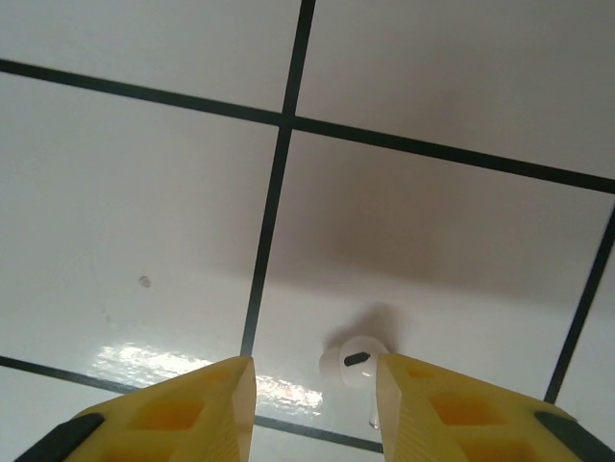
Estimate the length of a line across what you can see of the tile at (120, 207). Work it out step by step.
Physical span: about 9.5 cm
Edges: (90, 374), (140, 101)
Span in pixels = sqrt((140 - 90)^2 + (374 - 101)^2) = 278 px
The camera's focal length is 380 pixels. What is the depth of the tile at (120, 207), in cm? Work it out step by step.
Depth = focal length * physical span / span in pixels = 380 * 9.5 / 278 = 13.0 cm
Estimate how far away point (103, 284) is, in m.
0.126
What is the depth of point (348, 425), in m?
0.129
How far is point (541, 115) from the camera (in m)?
0.106
